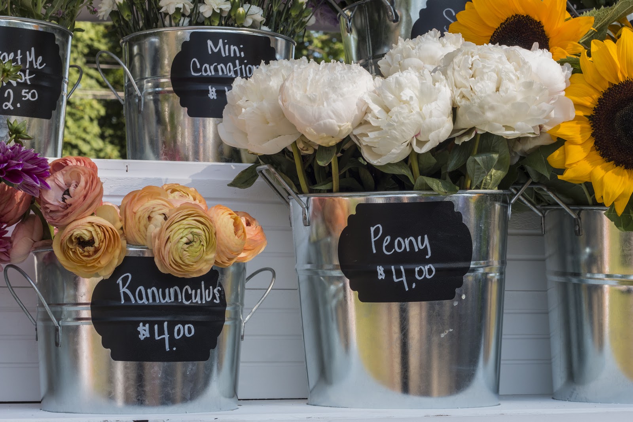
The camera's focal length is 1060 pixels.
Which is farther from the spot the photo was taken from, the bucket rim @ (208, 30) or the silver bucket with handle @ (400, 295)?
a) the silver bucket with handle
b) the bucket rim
b
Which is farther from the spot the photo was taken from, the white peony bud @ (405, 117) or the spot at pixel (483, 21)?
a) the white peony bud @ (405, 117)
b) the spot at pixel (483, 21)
b
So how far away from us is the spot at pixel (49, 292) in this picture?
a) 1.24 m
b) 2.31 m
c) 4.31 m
a
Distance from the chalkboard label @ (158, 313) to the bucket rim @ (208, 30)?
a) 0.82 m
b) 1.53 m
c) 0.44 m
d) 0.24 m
c
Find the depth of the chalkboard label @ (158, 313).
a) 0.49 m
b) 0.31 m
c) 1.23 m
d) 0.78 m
c
